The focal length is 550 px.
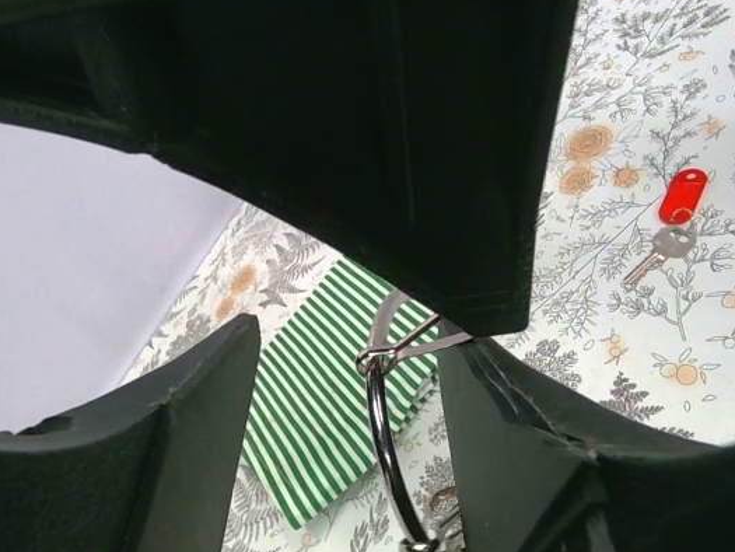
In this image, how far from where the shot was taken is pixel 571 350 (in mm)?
376

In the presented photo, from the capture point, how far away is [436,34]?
0.247 feet

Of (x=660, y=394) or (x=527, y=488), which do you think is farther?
(x=660, y=394)

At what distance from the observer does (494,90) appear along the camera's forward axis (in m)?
0.082

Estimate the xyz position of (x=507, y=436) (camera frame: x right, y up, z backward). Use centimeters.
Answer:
(2.2, -2.5, -8.5)

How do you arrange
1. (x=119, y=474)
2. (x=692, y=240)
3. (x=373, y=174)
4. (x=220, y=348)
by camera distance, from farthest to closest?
(x=692, y=240) → (x=220, y=348) → (x=373, y=174) → (x=119, y=474)

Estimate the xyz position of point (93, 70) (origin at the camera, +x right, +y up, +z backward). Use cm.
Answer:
(-3.7, 2.7, -7.1)

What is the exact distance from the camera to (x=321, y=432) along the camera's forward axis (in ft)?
1.458

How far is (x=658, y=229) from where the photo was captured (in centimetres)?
38.6

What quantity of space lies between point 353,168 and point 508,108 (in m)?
0.026

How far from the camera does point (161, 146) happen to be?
0.078m

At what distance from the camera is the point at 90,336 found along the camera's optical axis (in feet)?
2.291

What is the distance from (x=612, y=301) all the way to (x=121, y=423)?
365 millimetres

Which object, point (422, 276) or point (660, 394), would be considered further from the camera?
point (660, 394)

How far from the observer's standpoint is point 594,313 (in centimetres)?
38.1

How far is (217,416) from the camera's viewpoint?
104 mm

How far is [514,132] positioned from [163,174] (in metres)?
0.708

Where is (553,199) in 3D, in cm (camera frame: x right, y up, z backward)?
(15.5, 6.4, -45.3)

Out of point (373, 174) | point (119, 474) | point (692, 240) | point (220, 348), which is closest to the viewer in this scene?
point (119, 474)

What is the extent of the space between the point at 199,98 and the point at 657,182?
0.407 metres

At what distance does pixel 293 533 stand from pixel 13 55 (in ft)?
1.395

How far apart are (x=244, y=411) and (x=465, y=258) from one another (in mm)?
63
